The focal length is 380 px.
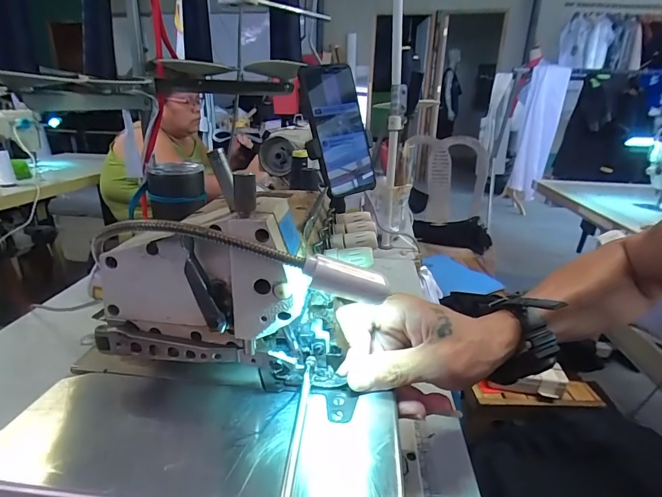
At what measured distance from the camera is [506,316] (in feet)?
1.002

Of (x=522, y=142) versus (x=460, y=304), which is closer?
(x=460, y=304)

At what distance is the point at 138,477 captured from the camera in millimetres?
193

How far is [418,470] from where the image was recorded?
12.47 inches

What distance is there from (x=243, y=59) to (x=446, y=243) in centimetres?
127.4

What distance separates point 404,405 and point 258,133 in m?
2.138

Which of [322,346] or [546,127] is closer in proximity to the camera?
[322,346]

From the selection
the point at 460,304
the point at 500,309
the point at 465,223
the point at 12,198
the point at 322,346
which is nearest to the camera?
the point at 322,346

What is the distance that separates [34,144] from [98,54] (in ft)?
4.317

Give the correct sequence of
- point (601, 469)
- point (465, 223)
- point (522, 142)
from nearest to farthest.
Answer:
point (601, 469)
point (465, 223)
point (522, 142)

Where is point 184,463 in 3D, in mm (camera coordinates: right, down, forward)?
(-77, 113, 202)

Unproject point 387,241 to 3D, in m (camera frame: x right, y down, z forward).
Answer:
(0.120, -0.015, 0.806)

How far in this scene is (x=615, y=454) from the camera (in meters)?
0.658

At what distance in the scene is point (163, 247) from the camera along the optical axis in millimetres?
224

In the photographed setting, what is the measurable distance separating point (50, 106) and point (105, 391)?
35.2cm

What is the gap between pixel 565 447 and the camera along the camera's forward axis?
68.3cm

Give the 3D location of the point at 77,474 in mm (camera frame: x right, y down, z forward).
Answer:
(-128, 113, 193)

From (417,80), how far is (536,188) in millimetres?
1198

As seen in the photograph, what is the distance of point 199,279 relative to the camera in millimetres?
219

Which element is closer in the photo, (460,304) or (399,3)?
(399,3)

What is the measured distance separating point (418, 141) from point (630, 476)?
1.542 m

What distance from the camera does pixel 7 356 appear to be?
419mm

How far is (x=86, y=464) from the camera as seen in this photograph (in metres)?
0.199
